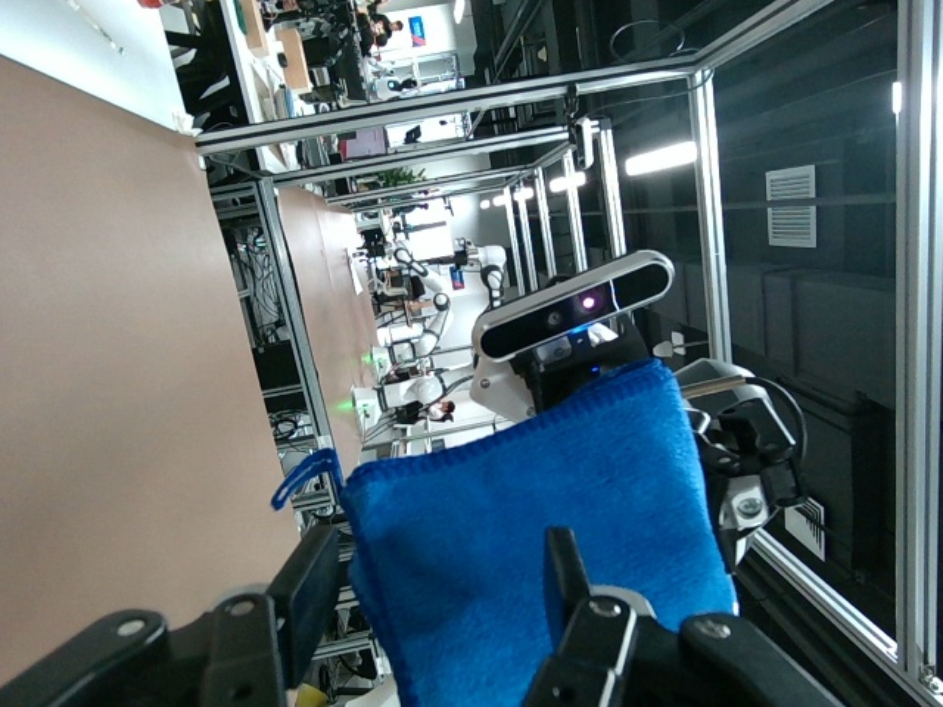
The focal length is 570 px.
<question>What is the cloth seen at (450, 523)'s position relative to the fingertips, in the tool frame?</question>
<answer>0.003 m to the right / 0.013 m up / 0.007 m forward</answer>
